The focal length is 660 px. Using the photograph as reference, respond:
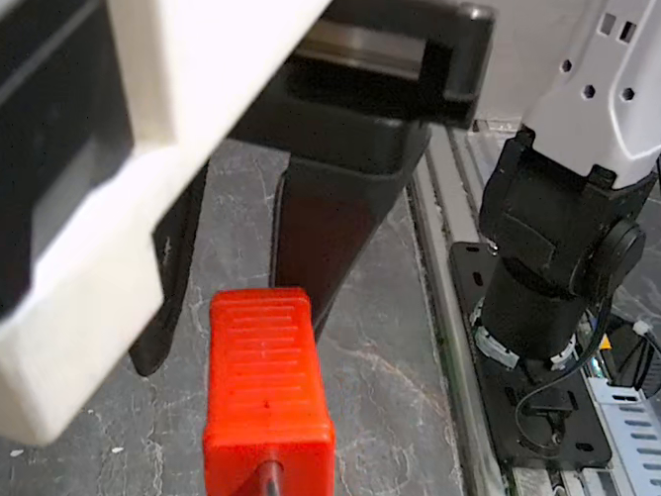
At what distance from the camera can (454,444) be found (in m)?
0.410

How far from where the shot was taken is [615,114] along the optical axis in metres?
0.341

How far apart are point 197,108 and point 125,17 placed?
0.048ft

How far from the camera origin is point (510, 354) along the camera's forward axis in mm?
443

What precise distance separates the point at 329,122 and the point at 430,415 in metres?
0.333

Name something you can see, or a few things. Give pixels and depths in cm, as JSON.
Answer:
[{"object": "red padlock", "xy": [267, 435], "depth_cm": 10.0}]

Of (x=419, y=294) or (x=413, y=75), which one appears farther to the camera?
(x=419, y=294)

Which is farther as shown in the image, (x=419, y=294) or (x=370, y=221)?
(x=419, y=294)

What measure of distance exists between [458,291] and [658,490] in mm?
182

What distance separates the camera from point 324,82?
128 millimetres

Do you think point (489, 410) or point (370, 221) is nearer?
point (370, 221)

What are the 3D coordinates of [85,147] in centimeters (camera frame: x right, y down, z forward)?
(-2.4, -0.9, 6.5)

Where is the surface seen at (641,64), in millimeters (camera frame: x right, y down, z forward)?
(144, -77, 331)

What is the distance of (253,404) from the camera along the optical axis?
106 mm

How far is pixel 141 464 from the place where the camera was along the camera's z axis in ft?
1.206

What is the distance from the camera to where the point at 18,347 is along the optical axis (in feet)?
0.201

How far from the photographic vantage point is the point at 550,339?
16.79 inches

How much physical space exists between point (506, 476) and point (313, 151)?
0.329 metres
